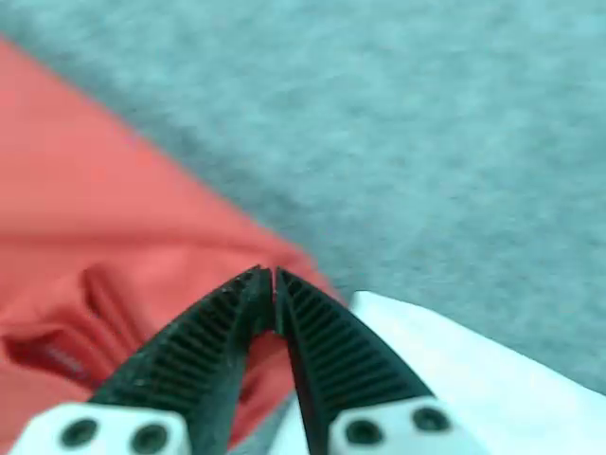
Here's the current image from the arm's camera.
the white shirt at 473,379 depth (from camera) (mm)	179
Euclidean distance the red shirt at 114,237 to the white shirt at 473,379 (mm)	152
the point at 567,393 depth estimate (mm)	186
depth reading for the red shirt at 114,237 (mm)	151
